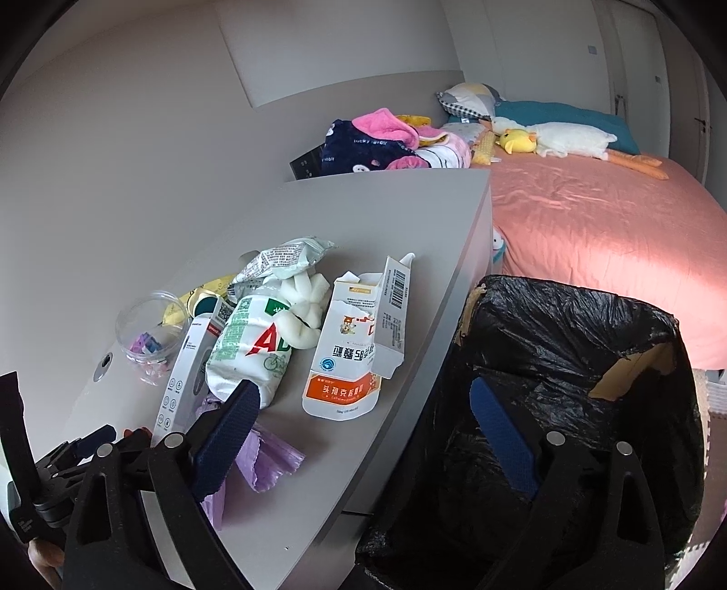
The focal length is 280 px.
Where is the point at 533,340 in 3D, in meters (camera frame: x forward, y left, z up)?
(0.354, -0.249, -0.051)

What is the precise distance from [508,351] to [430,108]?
156.9cm

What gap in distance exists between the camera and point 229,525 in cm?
13.1

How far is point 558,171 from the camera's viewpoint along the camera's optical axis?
916 millimetres

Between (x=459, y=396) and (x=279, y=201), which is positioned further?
(x=279, y=201)

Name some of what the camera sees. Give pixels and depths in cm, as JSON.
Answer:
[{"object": "carton", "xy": [354, 354], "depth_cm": 20.1}, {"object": "black-lined bin", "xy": [568, 363], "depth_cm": 34.7}, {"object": "bed", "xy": [590, 218], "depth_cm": 66.2}]

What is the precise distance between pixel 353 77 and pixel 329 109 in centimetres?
22.2

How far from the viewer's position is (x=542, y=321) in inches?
12.92

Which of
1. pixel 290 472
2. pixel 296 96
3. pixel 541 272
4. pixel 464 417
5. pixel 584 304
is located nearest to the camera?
pixel 290 472

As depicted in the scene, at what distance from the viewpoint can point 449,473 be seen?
0.348 m

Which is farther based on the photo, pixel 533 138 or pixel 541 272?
pixel 533 138

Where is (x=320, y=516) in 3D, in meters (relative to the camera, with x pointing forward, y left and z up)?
(0.132, 0.026, -0.128)

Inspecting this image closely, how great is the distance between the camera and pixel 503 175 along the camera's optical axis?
3.166 ft

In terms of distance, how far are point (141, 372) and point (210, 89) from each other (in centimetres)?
56.9

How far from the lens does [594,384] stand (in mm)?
342

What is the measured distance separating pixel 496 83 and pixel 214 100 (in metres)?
2.722

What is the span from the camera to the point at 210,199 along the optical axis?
494 millimetres

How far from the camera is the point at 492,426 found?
8.4 cm
